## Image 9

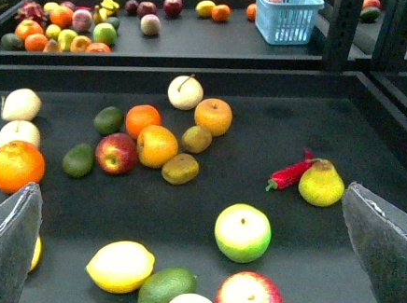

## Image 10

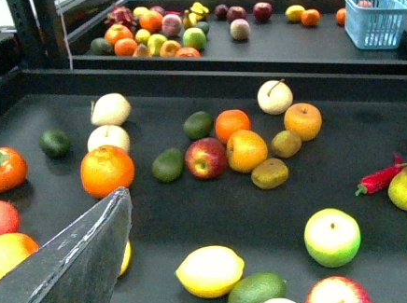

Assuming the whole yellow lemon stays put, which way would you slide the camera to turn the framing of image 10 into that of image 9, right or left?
right
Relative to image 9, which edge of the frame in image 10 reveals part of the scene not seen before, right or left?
left
